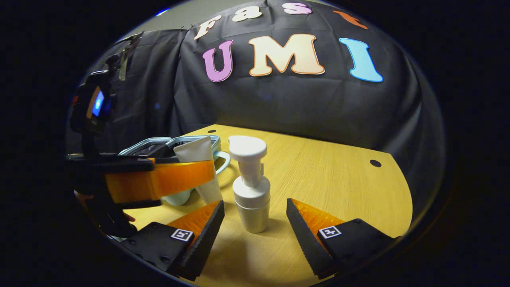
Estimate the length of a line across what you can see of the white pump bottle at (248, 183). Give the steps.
Physical size ≈ 4.3 cm
Opposite edges: (232, 185), (269, 182)
Size in the image = √((269 - 232)² + (185 - 182)²) = 37 px
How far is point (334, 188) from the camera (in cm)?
27.2
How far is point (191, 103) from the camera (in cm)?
87.9
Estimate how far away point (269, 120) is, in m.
0.659
